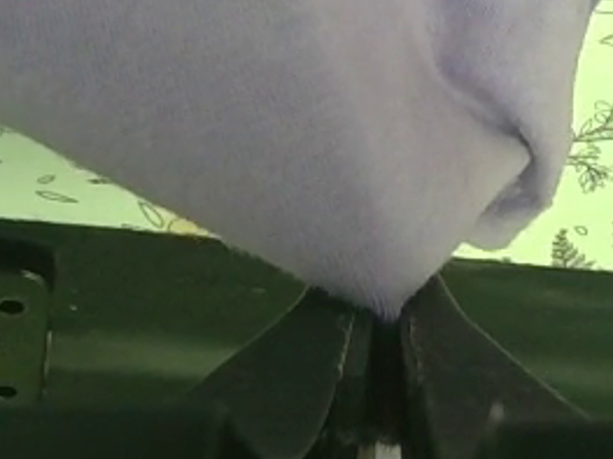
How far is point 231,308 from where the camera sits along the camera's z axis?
0.857 ft

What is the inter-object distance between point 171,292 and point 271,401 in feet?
0.572

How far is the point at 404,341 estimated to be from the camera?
3.86 inches

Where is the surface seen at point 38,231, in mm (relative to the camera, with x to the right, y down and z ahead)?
(-66, 0, 232)

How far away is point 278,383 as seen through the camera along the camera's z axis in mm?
88

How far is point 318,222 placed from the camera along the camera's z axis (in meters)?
0.145

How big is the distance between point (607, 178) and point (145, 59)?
134 millimetres

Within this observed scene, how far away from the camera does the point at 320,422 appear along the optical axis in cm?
7.6

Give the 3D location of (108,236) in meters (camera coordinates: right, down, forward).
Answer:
(-0.049, 0.001, 0.235)

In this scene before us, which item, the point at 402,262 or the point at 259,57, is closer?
the point at 402,262

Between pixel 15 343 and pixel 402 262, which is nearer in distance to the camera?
pixel 402 262

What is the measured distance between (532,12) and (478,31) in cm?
1.1

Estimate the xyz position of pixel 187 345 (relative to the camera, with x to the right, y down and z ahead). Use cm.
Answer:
(-3.4, 3.3, 27.2)

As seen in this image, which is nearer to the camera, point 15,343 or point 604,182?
point 604,182

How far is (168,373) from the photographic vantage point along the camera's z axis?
28.2 cm

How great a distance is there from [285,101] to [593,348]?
7.31 inches

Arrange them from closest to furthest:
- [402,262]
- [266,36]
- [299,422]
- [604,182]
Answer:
[299,422] → [402,262] → [266,36] → [604,182]

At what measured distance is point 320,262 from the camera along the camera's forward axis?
13.8 centimetres

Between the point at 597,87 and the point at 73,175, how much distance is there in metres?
0.125

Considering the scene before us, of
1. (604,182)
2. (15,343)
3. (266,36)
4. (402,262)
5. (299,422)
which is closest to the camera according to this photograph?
(299,422)

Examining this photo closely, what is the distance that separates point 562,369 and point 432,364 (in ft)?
0.751

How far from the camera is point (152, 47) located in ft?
0.514

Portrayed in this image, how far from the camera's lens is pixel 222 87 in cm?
15.5
